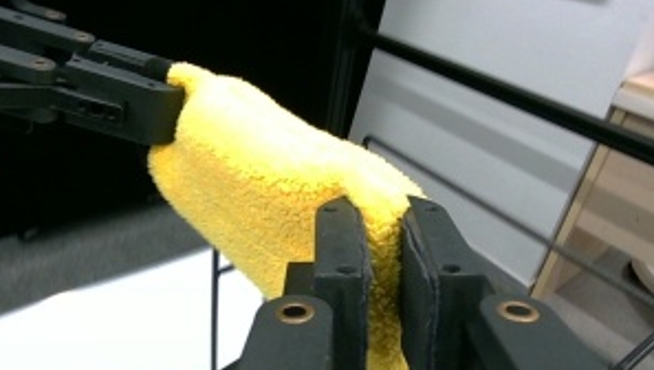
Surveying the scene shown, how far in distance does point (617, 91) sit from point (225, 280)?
1.09 m

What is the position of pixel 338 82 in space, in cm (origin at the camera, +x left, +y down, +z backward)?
(-3.6, -33.0, -156.2)

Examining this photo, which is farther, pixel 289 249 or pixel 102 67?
pixel 102 67

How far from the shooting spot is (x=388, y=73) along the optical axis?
1759mm

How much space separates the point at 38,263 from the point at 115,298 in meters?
1.11

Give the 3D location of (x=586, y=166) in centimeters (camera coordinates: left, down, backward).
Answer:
(-70.6, -5.1, -128.8)

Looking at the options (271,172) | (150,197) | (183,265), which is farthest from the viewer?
(150,197)

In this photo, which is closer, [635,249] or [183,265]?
[183,265]

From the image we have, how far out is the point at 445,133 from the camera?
5.308 feet

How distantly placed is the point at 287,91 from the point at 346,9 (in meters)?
0.39

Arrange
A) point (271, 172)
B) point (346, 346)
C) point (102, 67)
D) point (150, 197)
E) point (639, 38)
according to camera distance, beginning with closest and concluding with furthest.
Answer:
point (346, 346) → point (271, 172) → point (102, 67) → point (639, 38) → point (150, 197)

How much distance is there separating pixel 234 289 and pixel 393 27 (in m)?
1.35

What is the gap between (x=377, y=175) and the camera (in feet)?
0.38

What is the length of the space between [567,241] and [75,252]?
1.50 meters

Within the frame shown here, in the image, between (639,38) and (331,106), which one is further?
(331,106)

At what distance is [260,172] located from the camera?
0.472ft

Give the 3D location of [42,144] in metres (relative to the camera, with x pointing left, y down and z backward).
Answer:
(0.815, -0.116, -1.383)

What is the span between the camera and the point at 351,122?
75.72 inches

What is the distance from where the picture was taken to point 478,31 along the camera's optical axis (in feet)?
4.67

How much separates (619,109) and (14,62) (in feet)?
4.36

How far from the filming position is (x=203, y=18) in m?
1.38

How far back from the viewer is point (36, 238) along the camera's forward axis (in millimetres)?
1508

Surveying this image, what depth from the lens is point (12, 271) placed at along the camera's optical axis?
137.2cm
